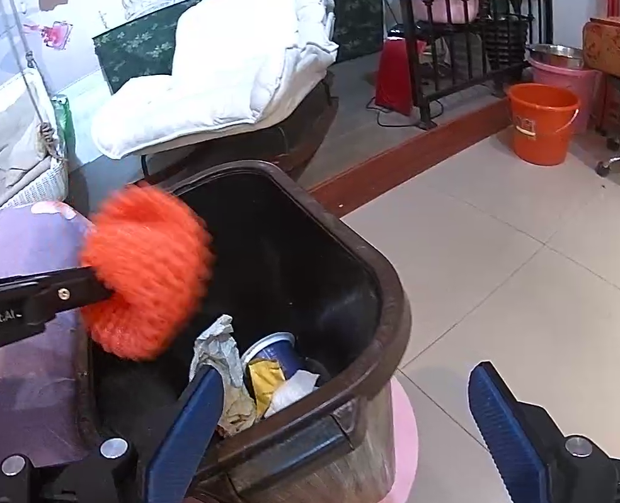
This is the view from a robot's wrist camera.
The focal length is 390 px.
If you measured from the camera, how much farther would the surface at (269,148) be than the surface at (272,493) (meters)?
The difference in camera distance, the surface at (269,148) minus the surface at (272,493), is 1.26 m.
If you measured from the camera, how much farther would the surface at (427,429) be than the surface at (298,221) (meters)?
The difference in camera distance, the surface at (427,429) minus the surface at (298,221), is 0.37 m.
If you measured from the camera, how much farther would the surface at (358,51) be than the surface at (423,197) (meters)?
The difference in camera distance, the surface at (358,51) minus the surface at (423,197), is 1.21 m.
What is the true 3D distance from the surface at (423,197) to the surface at (298,221) (meters)?
The surface at (423,197) and the surface at (298,221) sit about 1.04 m from each other.
From the viewpoint of this shot, is the surface at (350,11) under 1 m away?
Nope.
Estimate how far the surface at (269,148) lies from the surface at (272,493) in the physical scene. In meters, please.
Measured point to point, the surface at (272,493) and the surface at (269,148) are 1.36 m apart.
